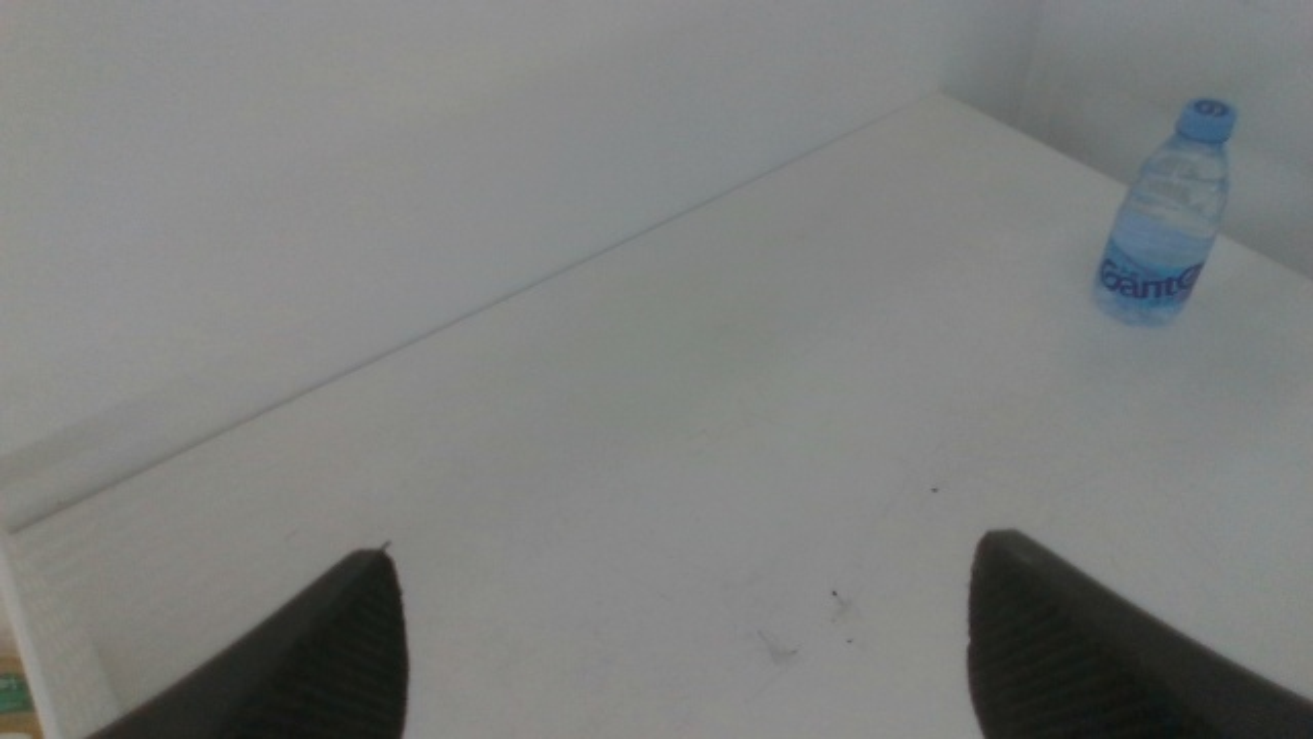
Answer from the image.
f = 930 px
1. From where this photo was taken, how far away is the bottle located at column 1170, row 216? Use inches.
The depth is 23.3 inches.
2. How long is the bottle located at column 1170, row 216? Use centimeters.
Maybe 16.3 centimeters.
